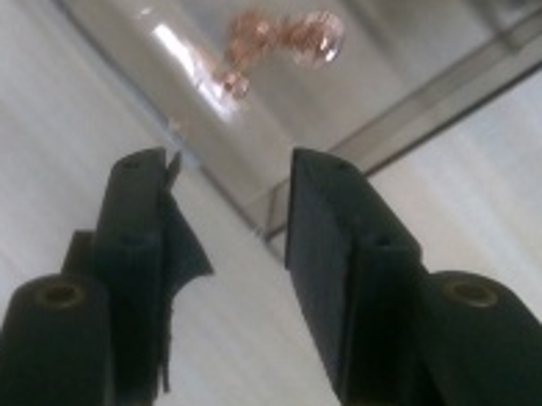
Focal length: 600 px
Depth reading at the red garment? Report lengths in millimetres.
not in the image
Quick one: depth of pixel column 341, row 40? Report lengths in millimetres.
175
